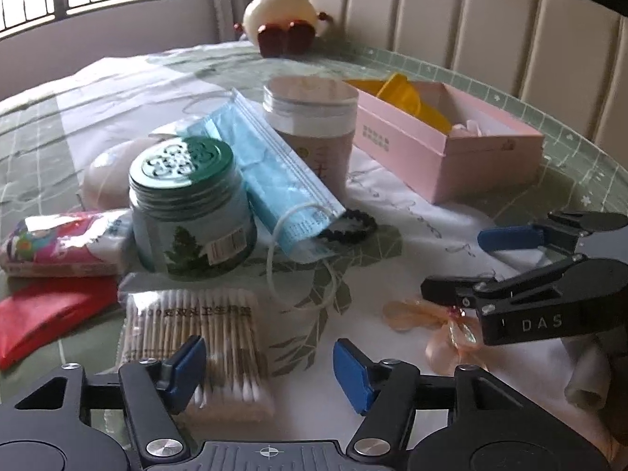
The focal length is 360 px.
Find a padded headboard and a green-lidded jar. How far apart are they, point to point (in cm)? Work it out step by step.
Padded headboard: at (478, 19), depth: about 53.4 cm
Green-lidded jar: at (187, 213), depth: about 19.0 cm
Offset across the image: about 71.0 cm
Depth offset = 53.4 - 19.0 = 34.4 cm
Distance = sqrt(offset across the image^2 + depth offset^2) = sqrt(71.0^2 + 34.4^2) = 78.9 cm
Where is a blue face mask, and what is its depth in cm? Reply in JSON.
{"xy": [272, 166], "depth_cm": 23.9}
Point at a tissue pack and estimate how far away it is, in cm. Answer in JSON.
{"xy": [59, 243], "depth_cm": 21.4}
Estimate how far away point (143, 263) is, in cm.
22.3
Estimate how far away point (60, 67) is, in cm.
146.1
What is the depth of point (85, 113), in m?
0.532
